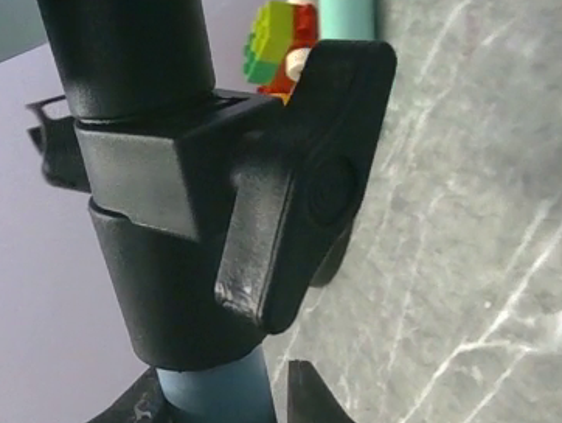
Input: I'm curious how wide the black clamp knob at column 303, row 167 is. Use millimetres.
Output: 16
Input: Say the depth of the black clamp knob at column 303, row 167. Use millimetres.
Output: 81
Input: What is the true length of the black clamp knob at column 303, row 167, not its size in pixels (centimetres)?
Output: 4.0
